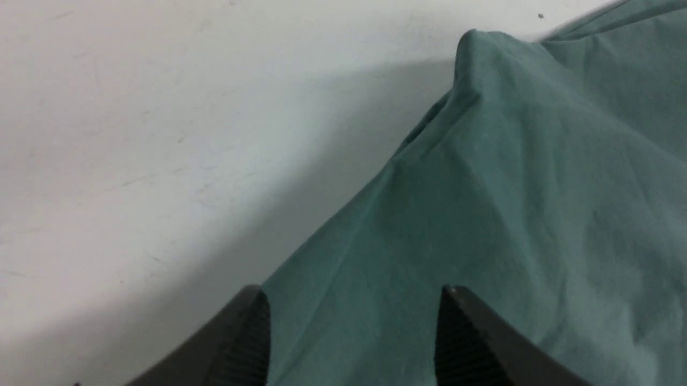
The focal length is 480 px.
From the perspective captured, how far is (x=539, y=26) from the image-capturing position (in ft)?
0.955

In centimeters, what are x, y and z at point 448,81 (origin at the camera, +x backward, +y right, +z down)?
(-26.8, 5.7, -6.5)

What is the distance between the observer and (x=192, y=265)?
0.712 ft

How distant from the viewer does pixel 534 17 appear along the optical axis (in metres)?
0.292

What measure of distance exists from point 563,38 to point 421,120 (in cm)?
11.0

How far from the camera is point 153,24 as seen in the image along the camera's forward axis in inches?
9.06

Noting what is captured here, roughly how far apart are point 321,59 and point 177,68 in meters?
0.071

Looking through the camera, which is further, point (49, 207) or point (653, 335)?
point (653, 335)

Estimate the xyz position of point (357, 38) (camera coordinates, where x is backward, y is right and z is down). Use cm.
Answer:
(-25.8, 0.6, -8.5)

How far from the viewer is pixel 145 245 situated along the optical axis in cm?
21.3

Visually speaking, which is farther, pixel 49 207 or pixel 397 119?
pixel 397 119

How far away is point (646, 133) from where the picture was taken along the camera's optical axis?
0.290 m

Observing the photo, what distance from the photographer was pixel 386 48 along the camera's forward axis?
0.858ft

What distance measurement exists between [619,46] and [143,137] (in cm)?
27.8

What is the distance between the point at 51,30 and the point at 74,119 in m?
0.043

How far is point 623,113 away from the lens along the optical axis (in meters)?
0.289

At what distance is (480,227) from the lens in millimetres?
234

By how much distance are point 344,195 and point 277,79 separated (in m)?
0.067

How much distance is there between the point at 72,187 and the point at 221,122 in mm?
70

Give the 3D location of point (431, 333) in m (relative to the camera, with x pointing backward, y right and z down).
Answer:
(-0.220, 0.039, 0.061)

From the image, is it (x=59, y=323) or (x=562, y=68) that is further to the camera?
(x=562, y=68)
